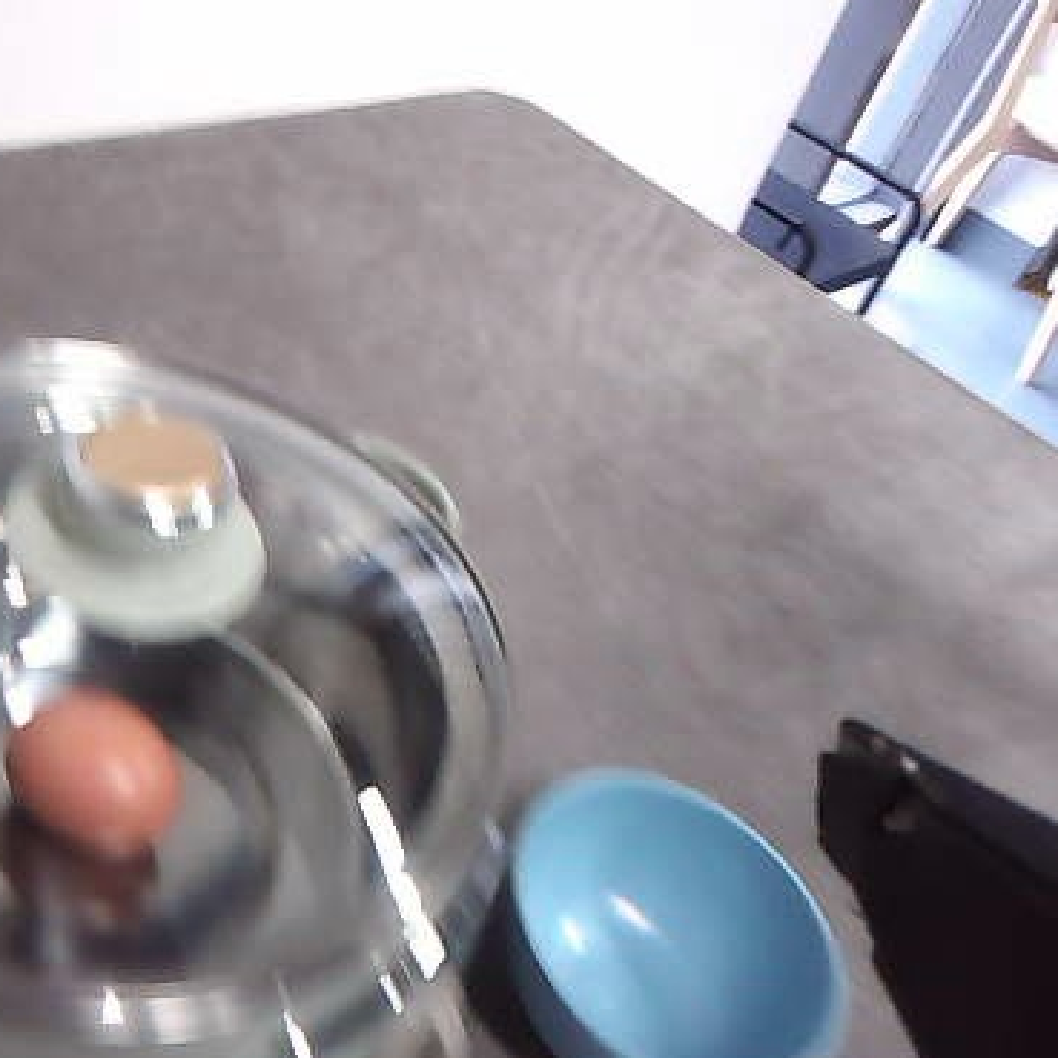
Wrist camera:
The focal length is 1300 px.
Which of the brown egg at pixel 93,769 or the bowl at pixel 672,950 would a compact lightbox less easily hold for photographing?
Answer:
The bowl.
If a sorter got both items wrong, which would it have put in the 'large' bin: the bowl at pixel 672,950 or the brown egg at pixel 93,769?
Answer:
The brown egg.
If one sentence says the brown egg at pixel 93,769 is not left of centre and another says the brown egg at pixel 93,769 is not right of centre, which sentence is correct, the second or the first?
Answer:
The second.
If the brown egg at pixel 93,769 were knocked straight sideways toward the closer of the photo's left and right edges, which edge would it head for, left or right?
Answer:
Left.
